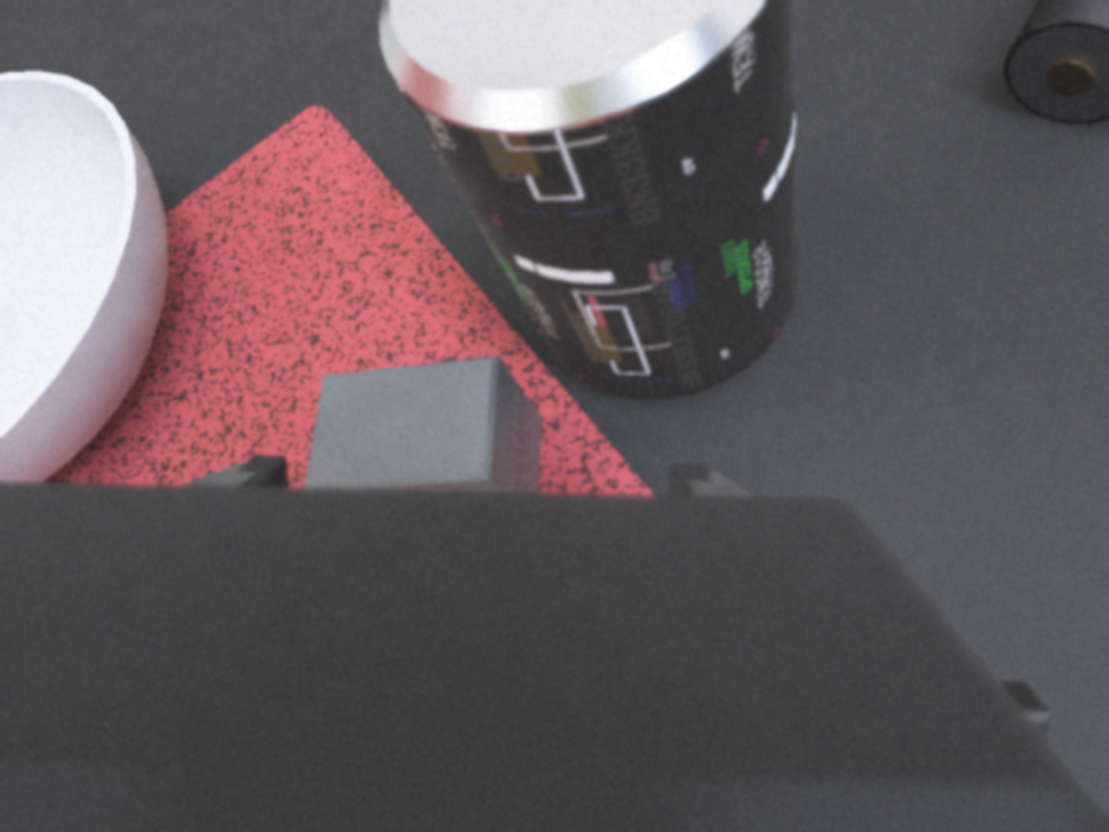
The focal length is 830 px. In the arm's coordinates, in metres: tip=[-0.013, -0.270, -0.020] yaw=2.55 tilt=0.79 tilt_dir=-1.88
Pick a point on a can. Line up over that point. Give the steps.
Can: pixel (621, 172)
Where the gripper would land, going straight down: (572, 568)
Gap right in the image ≈ 0.031 m
Gap up in the image ≈ 0.043 m
Image right, in the arm's axes = (cos(yaw), sin(yaw)) = (cos(2.55), sin(2.55)) = (-0.830, 0.558)
Image up, in the arm's axes = (-sin(yaw), cos(yaw)) = (-0.558, -0.830)
Move = gap right × image right + gap up × image up = 0.031 × (-0.830, 0.558) + 0.043 × (-0.558, -0.830) = (-0.050, -0.018) m
Goal = tip + move = (-0.013, -0.270) + (-0.050, -0.018) = (-0.063, -0.288) m
Length of the move = √((-0.050)² + (-0.018)²) = 0.053 m
Lined up to begin with (within 0.02 m)? 0.053 ≥ 0.02, so no
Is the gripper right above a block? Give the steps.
Block: pixel (427, 429)
Where the gripper would land, going straight down: (572, 568)
Gap right in the image ≈ -0.026 m
Gap up in the image ≈ 0.024 m
Image right, in the arm's axes = (cos(yaw), sin(yaw)) = (cos(2.55), sin(2.55)) = (-0.830, 0.558)
Image up, in the arm's axes = (-sin(yaw), cos(yaw)) = (-0.558, -0.830)
Move = gap right × image right + gap up × image up = -0.026 × (-0.830, 0.558) + 0.024 × (-0.558, -0.830) = (0.008, -0.034) m
Goal = tip + move = (-0.013, -0.270) + (0.008, -0.034) = (-0.005, -0.304) m
Length of the move = √(0.008² + (-0.034)²) = 0.035 m
Lined up (within 0.02 m)? 0.035 ≥ 0.02, so no
